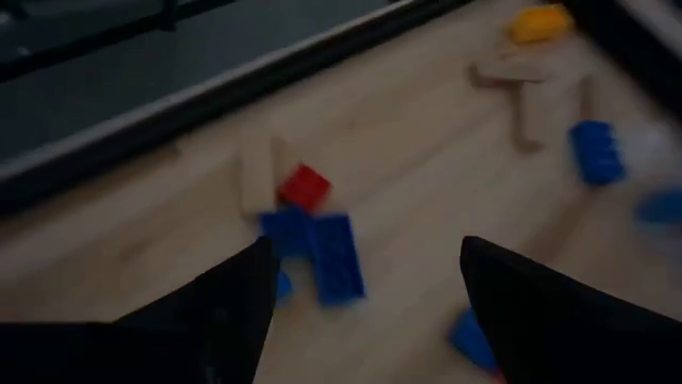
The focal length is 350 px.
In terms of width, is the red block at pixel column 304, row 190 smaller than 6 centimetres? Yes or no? yes
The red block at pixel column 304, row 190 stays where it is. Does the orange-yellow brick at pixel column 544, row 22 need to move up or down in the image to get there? down
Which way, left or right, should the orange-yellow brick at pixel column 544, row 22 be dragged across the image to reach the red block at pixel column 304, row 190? left
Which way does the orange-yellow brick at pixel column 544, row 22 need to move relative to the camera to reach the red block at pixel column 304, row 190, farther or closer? closer
